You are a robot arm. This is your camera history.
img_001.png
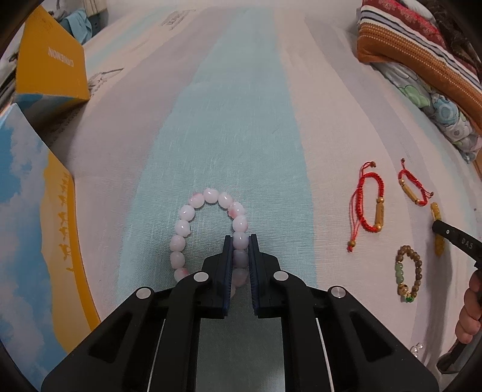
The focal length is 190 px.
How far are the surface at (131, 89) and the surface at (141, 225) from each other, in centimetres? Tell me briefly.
~23 centimetres
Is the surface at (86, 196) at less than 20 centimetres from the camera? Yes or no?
yes
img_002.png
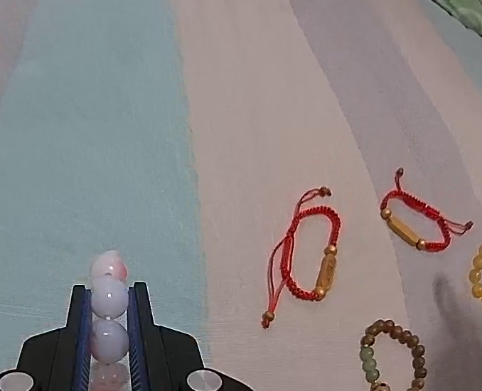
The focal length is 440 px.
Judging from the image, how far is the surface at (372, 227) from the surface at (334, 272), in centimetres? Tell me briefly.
That's roughly 6 centimetres.
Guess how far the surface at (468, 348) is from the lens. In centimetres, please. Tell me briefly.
Looks like 29 centimetres.
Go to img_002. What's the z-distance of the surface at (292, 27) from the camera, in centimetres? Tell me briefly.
The camera is 48 centimetres from the surface at (292, 27).
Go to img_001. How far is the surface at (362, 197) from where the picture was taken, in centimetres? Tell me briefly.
The depth is 15 centimetres.
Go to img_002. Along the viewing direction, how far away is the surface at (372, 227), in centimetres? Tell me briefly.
I'd estimate 33 centimetres.
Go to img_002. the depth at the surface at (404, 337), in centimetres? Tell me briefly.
It's about 27 centimetres away.
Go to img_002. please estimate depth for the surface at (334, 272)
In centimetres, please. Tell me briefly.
Estimated at 29 centimetres.
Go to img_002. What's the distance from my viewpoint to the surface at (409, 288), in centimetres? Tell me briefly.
Approximately 30 centimetres.
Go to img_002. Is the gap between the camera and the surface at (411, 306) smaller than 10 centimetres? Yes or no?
no
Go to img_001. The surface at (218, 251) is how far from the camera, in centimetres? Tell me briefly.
It's roughly 13 centimetres from the lens.
